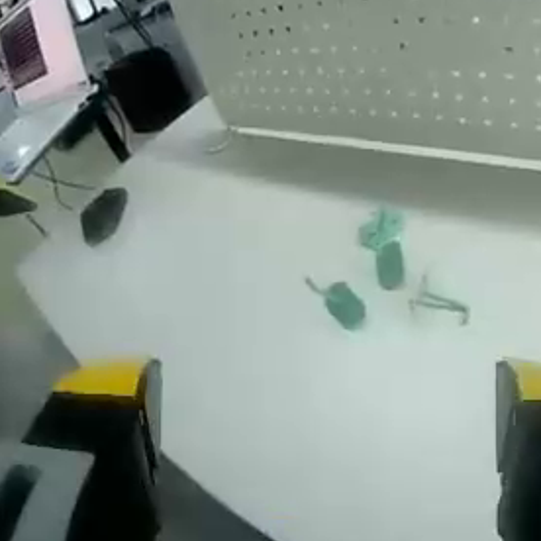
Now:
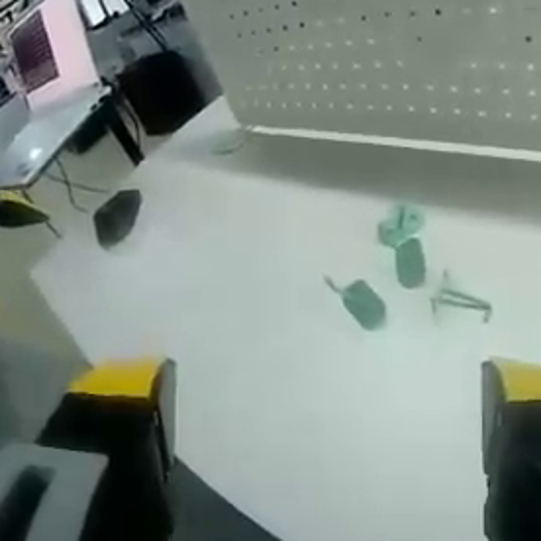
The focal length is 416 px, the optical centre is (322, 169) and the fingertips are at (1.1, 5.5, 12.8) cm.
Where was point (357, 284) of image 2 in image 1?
[338, 286]
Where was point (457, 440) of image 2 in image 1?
[436, 440]
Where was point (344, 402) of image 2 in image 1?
[324, 402]
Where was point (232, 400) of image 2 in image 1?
[215, 398]
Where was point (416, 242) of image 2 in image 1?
[396, 245]
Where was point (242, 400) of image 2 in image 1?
[225, 398]
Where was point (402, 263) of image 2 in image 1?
[382, 266]
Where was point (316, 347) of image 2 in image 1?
[297, 349]
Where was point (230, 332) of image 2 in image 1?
[213, 331]
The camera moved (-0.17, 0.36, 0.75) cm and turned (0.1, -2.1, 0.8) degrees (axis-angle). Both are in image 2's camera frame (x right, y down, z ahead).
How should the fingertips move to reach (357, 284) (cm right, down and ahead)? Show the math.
In image 1: (338, 286)
Lens distortion: small
With the camera's turn undone = (338, 286) rotated by (-0.1, 2.1, -0.8) degrees = (355, 287)
Parallax in y = 287 - 284 = 3 px, too small to triangulate
Depth by eye ≈ 32.3 cm
Right of the camera ≈ 2.8 cm
Down from the camera ≈ 9.2 cm
From the fingertips = (right, down, depth) - fingertips = (2.8, 9.2, 32.3) - (1.1, 5.5, 12.8) = (1.7, 3.7, 19.5) cm
If I closed now, would that point be between the fingertips? no
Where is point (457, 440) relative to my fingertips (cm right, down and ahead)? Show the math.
In image 1: (436, 440)
Lens distortion: too large to triangulate
Depth by eye ≈ 20.5 cm
Right of the camera ≈ 8.3 cm
Down from the camera ≈ 16.6 cm
From the fingertips = (right, down, depth) - fingertips = (8.3, 16.6, 20.5) - (1.1, 5.5, 12.8) = (7.2, 11.1, 7.7) cm
If I closed now, would that point be between the fingertips? no
